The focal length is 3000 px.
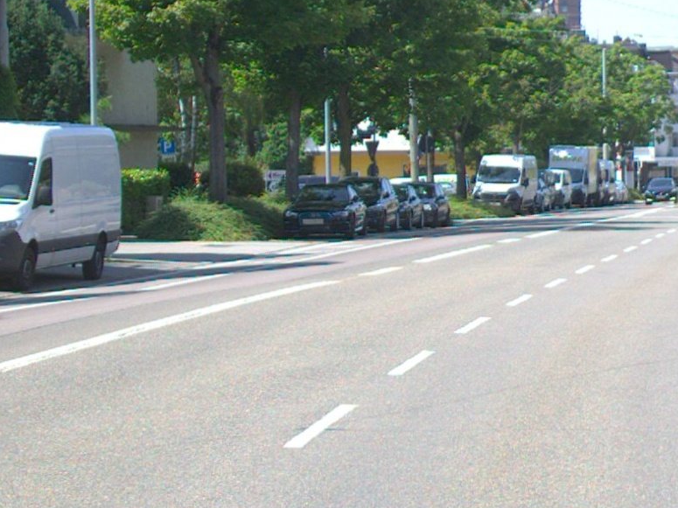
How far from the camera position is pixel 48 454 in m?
15.9

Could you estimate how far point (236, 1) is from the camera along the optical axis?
248 feet

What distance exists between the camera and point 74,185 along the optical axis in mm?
48468

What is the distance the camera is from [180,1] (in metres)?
77.9

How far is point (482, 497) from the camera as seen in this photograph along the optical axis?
13761 mm

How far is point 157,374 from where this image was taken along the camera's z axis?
22.0 m

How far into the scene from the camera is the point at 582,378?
21555 mm

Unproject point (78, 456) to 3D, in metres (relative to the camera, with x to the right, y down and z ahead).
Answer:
(-1.37, 1.06, 15.90)

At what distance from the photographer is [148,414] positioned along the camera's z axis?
730 inches

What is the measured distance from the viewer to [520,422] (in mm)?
17905
